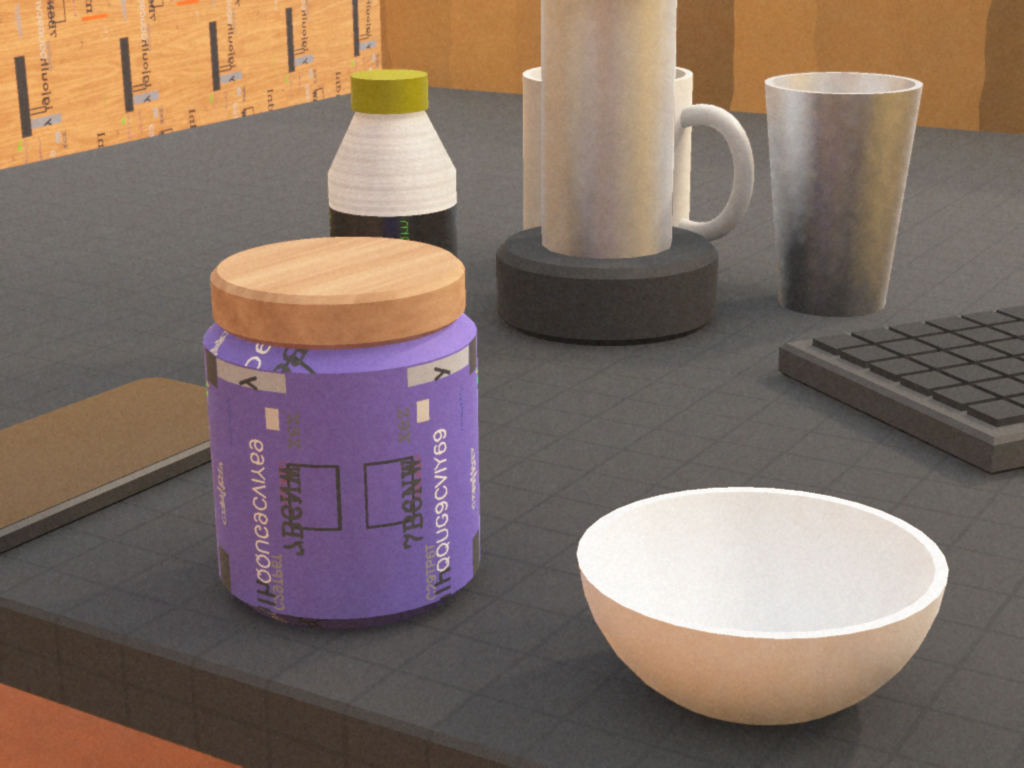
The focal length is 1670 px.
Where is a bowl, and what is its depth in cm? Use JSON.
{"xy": [761, 588], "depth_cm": 46.6}
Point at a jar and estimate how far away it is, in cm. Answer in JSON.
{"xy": [343, 429], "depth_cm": 44.8}
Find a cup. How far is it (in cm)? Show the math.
Pixel: (838, 185)
Opposite edges: (844, 72), (844, 316)
Size in pixels = 316 - 72 = 244 px
True size ≈ 11.9 cm
Depth = focal length · true size / size in pixels = 1670 · 11.9 / 244 = 81.4 cm
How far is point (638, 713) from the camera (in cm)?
42.6
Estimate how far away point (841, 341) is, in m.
0.676
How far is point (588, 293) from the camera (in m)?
0.721
